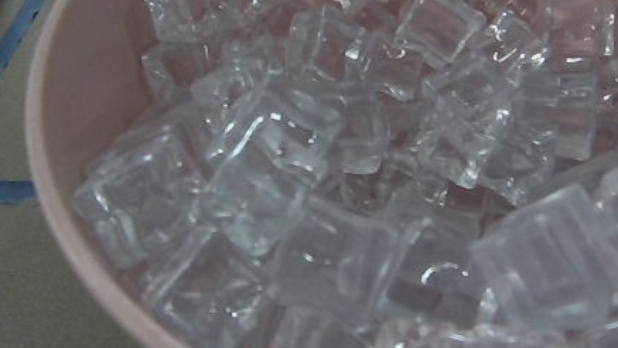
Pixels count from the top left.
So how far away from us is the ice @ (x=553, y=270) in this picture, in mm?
136 millimeters

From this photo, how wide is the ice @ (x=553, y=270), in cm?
2.6 centimeters

